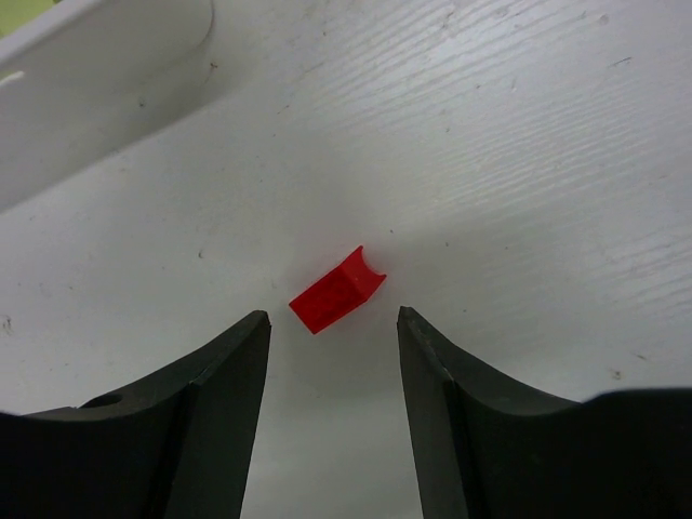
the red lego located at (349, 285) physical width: 1.6 centimeters.
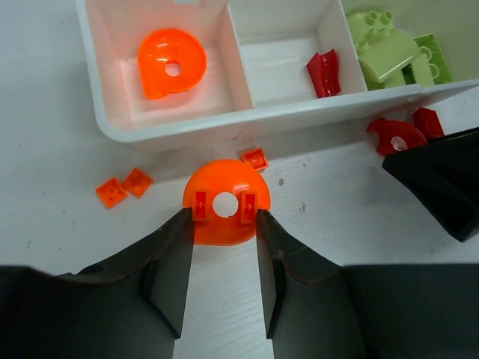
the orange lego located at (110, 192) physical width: 1.6 centimeters.
